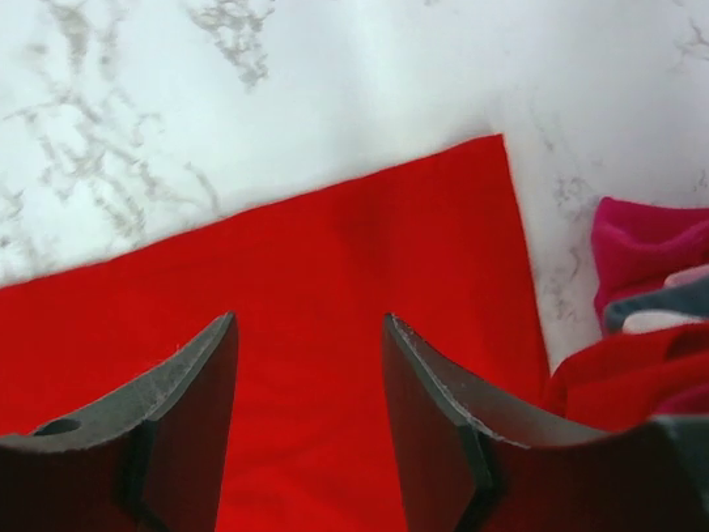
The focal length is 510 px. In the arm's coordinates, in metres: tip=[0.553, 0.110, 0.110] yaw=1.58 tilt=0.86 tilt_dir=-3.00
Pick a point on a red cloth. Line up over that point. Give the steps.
Red cloth: at (608, 387)
Spot straight below the gripper: (338, 299)
Gap right in the image: about 0.088 m
Gap up in the image: about -0.019 m
Image right, in the arm's axes = (cos(yaw), sin(yaw)) = (cos(1.58), sin(1.58)) = (-0.009, 1.000)
Image up, in the arm's axes = (-sin(yaw), cos(yaw)) = (-1.000, -0.009)
Move = gap right * image right + gap up * image up = 0.088 * (-0.009, 1.000) + (-0.019) * (-1.000, -0.009) = (0.018, 0.088) m
Goal = tip + move = (0.553, 0.110) + (0.018, 0.088) = (0.571, 0.198) m
Length of the move = sqrt(0.018^2 + 0.088^2) = 0.090 m
Lined up before moving (within 0.02 m)? 0.090 >= 0.02, so no
